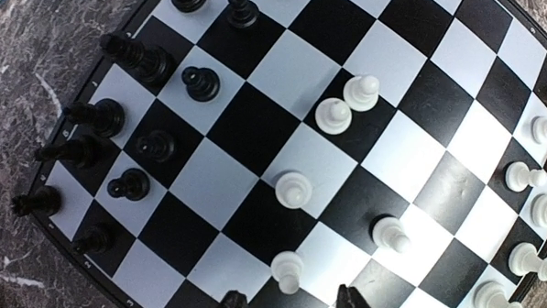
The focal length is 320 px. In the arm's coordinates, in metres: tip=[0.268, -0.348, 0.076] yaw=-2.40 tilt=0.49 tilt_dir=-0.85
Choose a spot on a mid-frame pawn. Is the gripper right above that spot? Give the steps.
Mid-frame pawn: pixel (293, 188)
Spot straight below the gripper: (291, 263)
Gap right in the image ≈ 0.001 m
Gap up in the image ≈ 0.034 m
Image right, in the arm's axes = (cos(yaw), sin(yaw)) = (cos(-2.40), sin(-2.40)) = (-0.737, -0.675)
Image up, in the arm's axes = (-sin(yaw), cos(yaw)) = (0.675, -0.737)
Move = gap right × image right + gap up × image up = 0.001 × (-0.737, -0.675) + 0.034 × (0.675, -0.737) = (0.022, -0.026) m
Goal = tip + move = (0.268, -0.348) + (0.022, -0.026) = (0.290, -0.374) m
Length of the move = √(0.022² + (-0.026)²) = 0.034 m
Lined up (within 0.02 m)? 0.034 ≥ 0.02, so no
